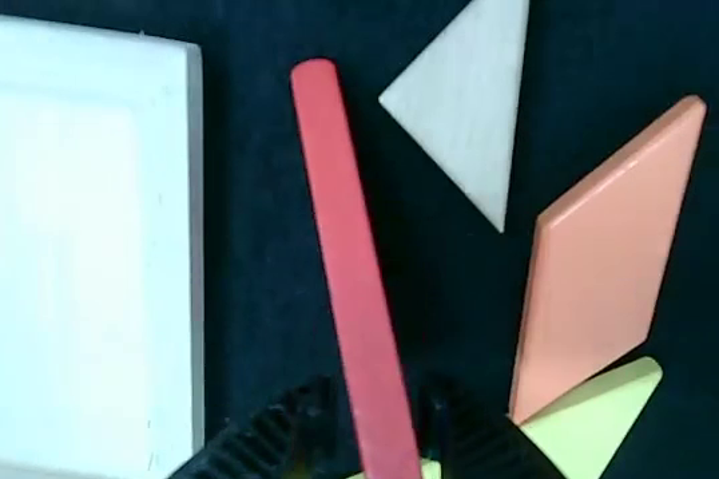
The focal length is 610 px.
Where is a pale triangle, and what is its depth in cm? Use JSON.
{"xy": [465, 101], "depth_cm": 11.1}
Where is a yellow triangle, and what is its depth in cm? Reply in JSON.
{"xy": [582, 440], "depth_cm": 14.5}
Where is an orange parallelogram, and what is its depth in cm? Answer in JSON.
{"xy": [606, 260], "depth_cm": 12.4}
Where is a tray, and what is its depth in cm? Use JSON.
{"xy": [71, 254], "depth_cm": 13.4}
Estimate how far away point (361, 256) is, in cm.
10.6
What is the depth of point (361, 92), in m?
0.119
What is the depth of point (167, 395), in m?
0.148
